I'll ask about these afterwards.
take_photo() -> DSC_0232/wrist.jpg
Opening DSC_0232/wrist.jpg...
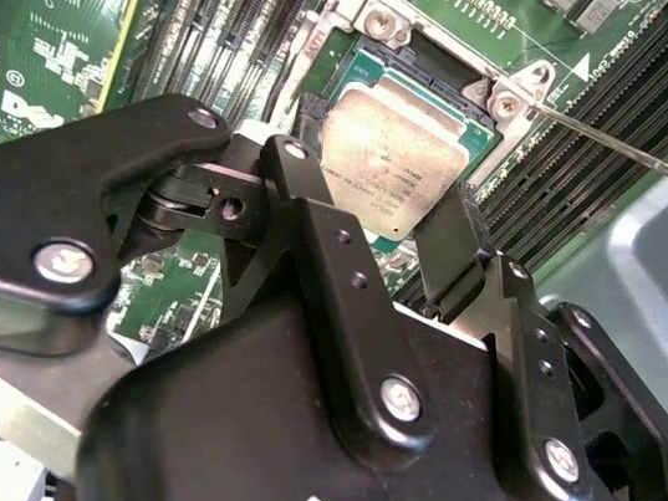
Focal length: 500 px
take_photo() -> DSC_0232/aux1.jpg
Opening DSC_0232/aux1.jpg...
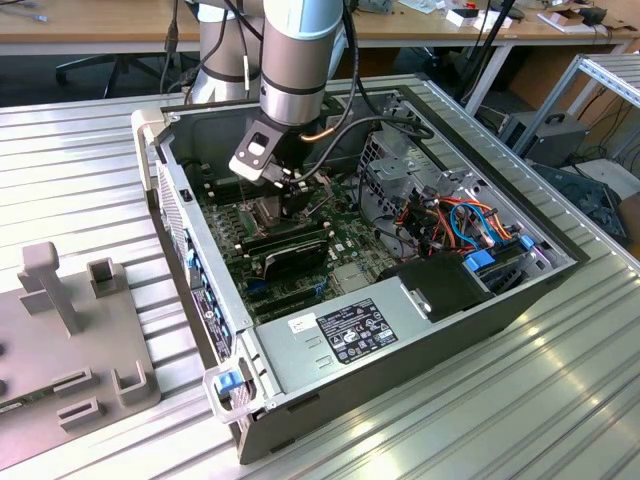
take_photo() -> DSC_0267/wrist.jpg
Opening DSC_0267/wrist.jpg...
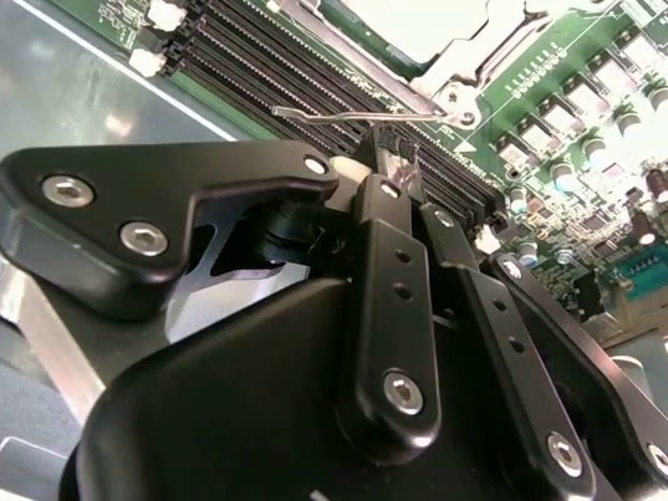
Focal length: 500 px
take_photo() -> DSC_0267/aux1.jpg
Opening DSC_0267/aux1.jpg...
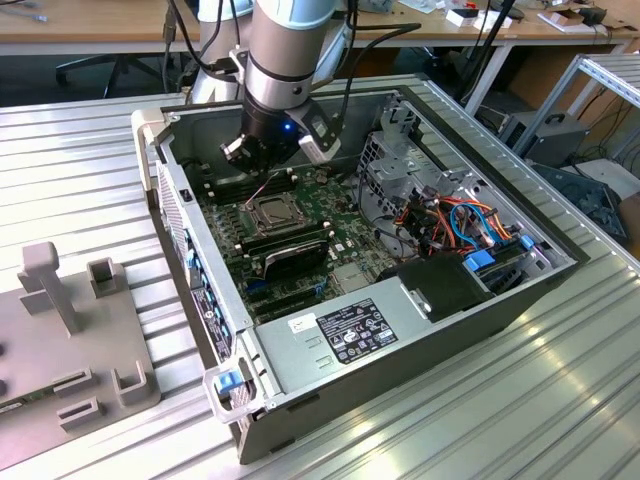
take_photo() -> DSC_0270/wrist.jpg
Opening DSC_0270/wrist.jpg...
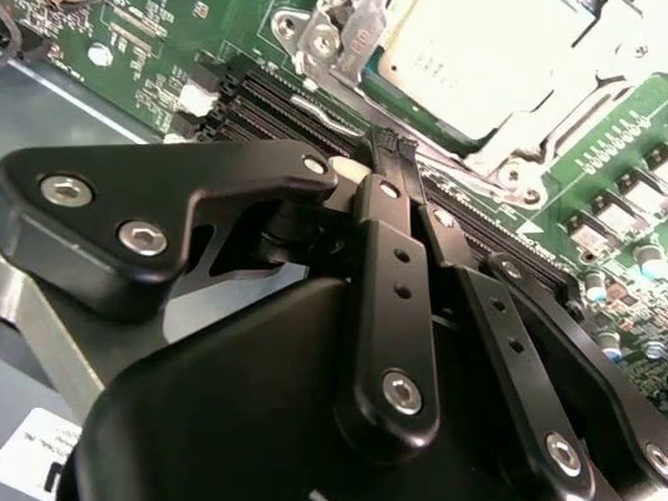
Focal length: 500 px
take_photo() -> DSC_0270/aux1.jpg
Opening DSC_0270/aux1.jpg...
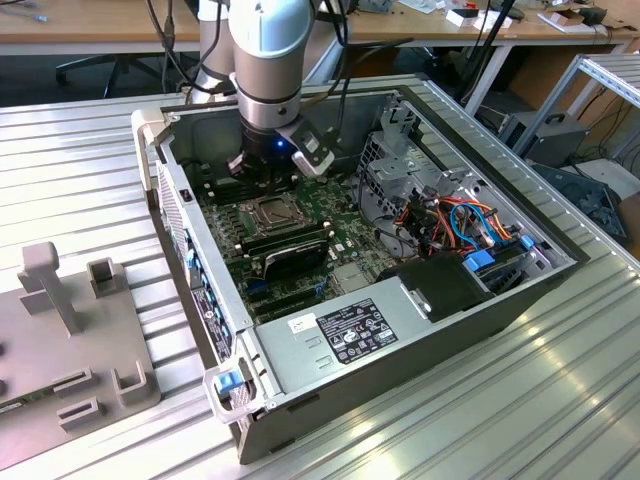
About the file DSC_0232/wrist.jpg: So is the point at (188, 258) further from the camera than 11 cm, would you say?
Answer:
Yes
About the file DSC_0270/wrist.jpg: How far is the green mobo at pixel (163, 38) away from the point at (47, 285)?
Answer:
Around 12 cm
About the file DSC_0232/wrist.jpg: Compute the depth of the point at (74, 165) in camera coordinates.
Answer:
Around 8 cm
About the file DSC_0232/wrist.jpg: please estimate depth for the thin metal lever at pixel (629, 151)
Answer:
Around 12 cm
